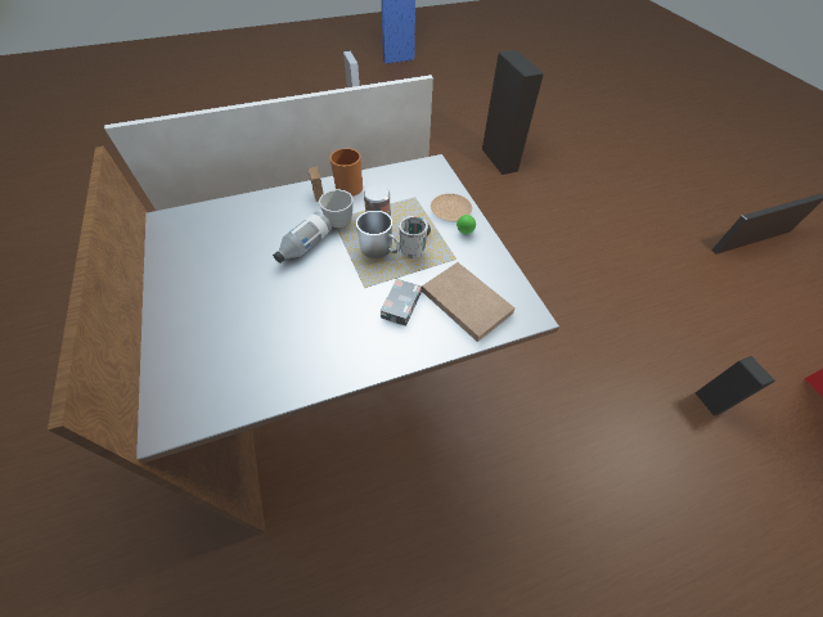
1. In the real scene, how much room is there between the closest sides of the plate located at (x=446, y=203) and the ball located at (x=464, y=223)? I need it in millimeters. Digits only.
16
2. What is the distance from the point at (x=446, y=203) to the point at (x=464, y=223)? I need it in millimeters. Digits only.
154
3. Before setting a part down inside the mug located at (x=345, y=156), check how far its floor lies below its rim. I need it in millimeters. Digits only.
111
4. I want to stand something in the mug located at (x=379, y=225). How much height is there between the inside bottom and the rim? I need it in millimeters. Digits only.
91
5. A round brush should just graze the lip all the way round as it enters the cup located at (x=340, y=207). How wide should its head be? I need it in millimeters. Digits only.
91
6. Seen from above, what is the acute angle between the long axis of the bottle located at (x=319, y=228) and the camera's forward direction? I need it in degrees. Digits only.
34
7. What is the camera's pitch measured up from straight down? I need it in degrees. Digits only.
36
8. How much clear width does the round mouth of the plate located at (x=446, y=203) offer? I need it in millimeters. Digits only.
123
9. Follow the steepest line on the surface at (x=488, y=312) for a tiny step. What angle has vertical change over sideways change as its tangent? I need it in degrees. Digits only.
0
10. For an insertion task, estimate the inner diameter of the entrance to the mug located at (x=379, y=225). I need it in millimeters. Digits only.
91
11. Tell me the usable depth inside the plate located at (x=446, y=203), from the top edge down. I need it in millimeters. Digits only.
9
